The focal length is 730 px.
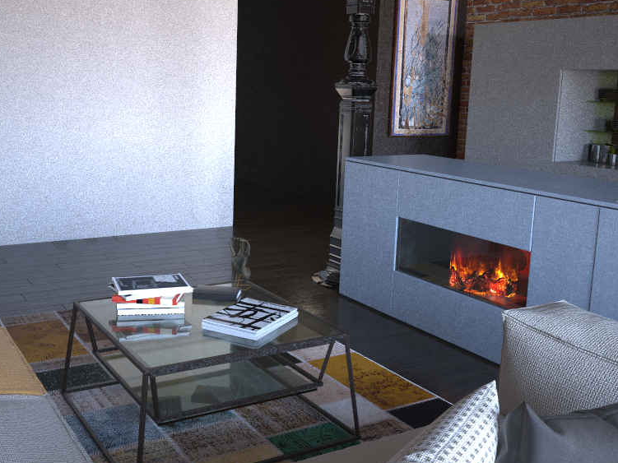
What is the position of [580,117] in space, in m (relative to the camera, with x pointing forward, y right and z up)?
(5.95, 2.17, 0.92)

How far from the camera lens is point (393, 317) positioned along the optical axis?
405cm

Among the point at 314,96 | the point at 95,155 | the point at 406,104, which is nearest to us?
the point at 95,155

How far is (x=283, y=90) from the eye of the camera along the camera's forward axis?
8.34 m

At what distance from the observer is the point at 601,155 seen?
5.89 meters

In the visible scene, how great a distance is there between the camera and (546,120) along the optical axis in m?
5.88

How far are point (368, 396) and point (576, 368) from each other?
1.27 meters

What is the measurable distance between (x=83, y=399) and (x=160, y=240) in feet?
9.60

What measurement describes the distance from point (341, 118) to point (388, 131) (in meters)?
2.63

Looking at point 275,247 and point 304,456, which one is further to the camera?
point 275,247

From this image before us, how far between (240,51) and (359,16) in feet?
16.3

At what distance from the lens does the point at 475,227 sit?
11.4 feet

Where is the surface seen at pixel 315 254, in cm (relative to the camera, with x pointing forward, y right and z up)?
(547, 5, -17)

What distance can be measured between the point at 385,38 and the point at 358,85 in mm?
2706

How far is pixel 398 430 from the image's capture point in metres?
2.75

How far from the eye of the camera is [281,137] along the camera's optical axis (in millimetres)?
8455

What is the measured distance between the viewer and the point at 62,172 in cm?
547

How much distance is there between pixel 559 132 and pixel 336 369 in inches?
136

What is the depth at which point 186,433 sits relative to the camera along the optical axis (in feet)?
8.63

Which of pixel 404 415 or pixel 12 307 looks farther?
pixel 12 307

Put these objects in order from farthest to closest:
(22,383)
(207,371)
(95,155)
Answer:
(95,155) → (207,371) → (22,383)

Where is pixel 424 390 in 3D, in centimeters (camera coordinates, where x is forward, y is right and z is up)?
(312, 48, -66)

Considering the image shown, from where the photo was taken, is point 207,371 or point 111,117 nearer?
point 207,371
